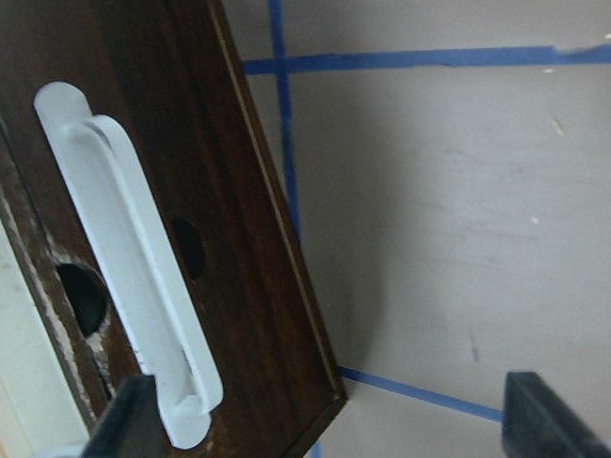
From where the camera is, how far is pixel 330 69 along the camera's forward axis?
0.38m

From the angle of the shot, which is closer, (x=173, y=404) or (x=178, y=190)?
(x=173, y=404)

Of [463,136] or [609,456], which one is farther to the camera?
[463,136]

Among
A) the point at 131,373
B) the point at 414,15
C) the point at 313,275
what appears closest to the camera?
the point at 131,373

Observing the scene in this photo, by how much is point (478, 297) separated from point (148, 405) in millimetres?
295

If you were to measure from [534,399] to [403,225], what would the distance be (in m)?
0.27

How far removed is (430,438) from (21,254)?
327 millimetres

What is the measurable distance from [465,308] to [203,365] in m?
0.19

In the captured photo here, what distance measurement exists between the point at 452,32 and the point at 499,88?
42 mm

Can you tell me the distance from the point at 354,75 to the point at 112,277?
0.20m

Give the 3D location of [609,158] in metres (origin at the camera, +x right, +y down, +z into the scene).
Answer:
(0.164, -0.038, 0.317)

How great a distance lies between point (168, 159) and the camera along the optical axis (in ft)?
1.13

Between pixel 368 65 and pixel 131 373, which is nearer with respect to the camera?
pixel 131 373

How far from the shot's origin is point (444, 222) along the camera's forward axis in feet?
1.24

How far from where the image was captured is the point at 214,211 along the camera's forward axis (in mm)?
372

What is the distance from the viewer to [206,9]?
392mm

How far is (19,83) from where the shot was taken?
0.27 m

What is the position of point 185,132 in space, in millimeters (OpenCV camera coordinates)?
(-75, -60, 359)

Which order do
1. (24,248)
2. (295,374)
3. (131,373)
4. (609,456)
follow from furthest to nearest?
(295,374)
(131,373)
(24,248)
(609,456)

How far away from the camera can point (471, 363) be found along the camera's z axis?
0.40m

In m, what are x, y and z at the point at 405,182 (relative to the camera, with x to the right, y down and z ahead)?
(0.066, -0.030, 0.383)

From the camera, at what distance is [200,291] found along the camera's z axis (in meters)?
0.35

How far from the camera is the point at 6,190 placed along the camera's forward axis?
263mm
